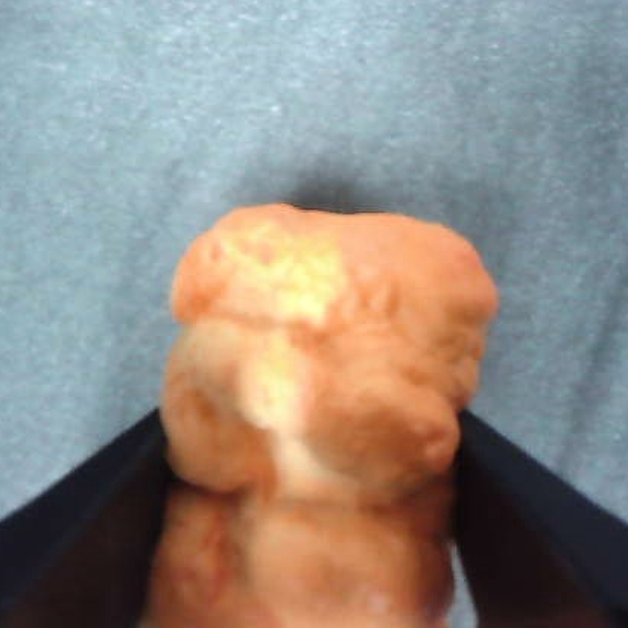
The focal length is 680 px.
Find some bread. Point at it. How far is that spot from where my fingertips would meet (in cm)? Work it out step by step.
Where the fingertips would meet: pixel (310, 425), depth ≈ 12.3 cm
Bread: pixel (324, 356), depth ≈ 9.7 cm
Forward = object depth - fingertip depth = 9.7 - 12.3 = -2.6 cm
Right of the fingertips ≈ 0.2 cm
Down from the fingertips ≈ -1.6 cm
Distance = sqrt(forward^2 + right^2 + down^2) = sqrt((-2.6)^2 + 0.2^2 + (-1.6)^2) = 3.1 cm
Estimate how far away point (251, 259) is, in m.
0.106
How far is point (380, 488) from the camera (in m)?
0.094
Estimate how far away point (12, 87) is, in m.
0.155
